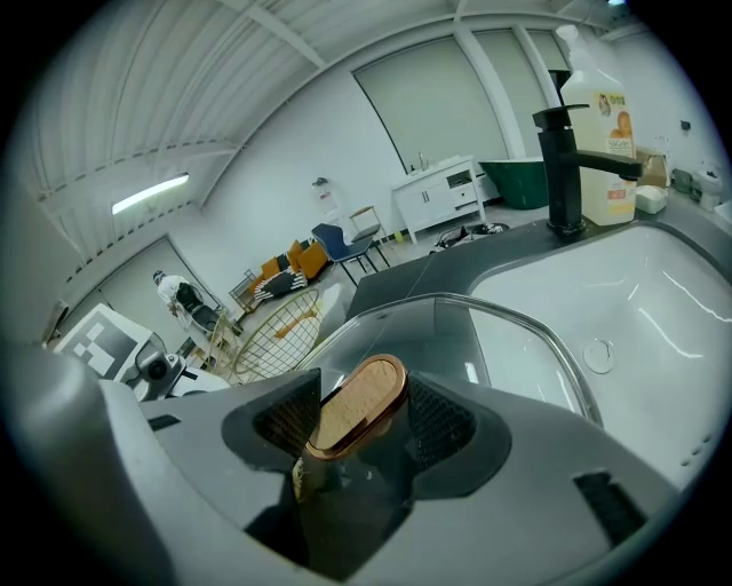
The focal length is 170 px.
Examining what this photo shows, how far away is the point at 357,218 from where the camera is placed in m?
2.38

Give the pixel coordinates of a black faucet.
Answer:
(566, 172)

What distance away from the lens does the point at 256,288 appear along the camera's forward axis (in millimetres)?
3450

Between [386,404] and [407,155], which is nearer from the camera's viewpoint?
[386,404]

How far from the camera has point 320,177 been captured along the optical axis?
2.31 metres

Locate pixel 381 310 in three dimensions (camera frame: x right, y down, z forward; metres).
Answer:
(0.024, 0.028, 0.243)

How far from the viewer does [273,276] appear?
3.32 metres

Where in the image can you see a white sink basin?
(652, 308)

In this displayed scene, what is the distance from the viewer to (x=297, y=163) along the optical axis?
2301 mm

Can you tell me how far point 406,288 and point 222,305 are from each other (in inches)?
182.13

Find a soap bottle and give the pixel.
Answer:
[601,116]

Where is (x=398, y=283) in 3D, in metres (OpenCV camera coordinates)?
(0.058, -0.014, 0.295)

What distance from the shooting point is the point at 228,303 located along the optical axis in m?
3.50

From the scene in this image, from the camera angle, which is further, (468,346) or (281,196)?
(281,196)

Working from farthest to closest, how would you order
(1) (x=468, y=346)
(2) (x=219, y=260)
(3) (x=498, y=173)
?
(2) (x=219, y=260) > (3) (x=498, y=173) > (1) (x=468, y=346)

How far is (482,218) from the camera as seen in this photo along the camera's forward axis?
1834 millimetres

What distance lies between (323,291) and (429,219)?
177.6 cm

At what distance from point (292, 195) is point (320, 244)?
5.362 ft

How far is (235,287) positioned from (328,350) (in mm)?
4633

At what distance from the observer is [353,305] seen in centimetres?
31.1
